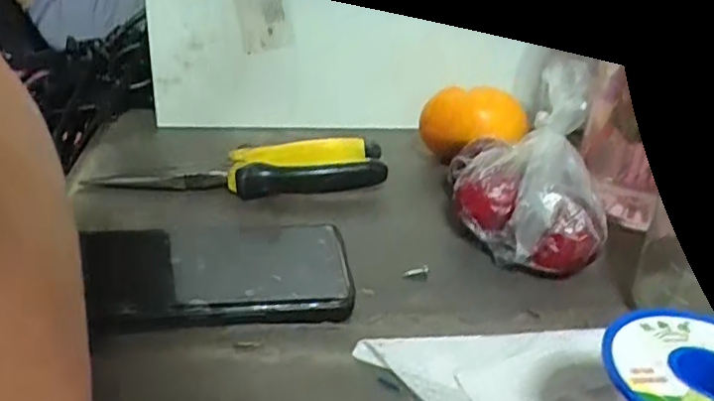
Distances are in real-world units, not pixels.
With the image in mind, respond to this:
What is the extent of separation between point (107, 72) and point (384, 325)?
0.358m

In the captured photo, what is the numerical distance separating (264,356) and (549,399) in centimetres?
12.3

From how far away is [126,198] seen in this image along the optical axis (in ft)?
1.259

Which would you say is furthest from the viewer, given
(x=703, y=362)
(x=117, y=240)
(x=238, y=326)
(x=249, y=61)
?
(x=249, y=61)

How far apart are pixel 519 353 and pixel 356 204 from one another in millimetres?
159

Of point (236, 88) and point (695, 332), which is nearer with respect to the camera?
point (695, 332)

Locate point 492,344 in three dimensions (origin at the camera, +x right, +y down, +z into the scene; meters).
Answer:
(0.062, 0.066, 0.288)

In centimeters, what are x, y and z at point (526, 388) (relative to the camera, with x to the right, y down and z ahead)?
(7.1, 7.9, 26.3)

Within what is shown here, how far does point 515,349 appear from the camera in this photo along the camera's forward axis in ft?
0.935

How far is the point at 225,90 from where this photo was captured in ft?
1.747

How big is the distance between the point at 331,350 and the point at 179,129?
264 millimetres

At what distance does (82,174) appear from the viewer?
0.398 meters

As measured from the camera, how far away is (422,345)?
282 millimetres

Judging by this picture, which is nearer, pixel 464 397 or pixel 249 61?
pixel 464 397

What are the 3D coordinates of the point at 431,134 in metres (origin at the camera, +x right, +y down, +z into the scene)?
(0.055, -0.049, 0.460)

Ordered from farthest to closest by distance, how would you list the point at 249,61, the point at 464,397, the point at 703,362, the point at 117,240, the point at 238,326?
the point at 249,61 > the point at 117,240 > the point at 238,326 > the point at 464,397 > the point at 703,362

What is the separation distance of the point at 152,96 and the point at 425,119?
0.238 metres

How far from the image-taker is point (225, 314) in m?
0.290

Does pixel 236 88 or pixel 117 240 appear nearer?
pixel 117 240

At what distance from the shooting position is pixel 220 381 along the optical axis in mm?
264

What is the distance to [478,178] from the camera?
36.2 cm

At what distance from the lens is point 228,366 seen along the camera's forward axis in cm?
27.0

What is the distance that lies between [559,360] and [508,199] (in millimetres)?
105
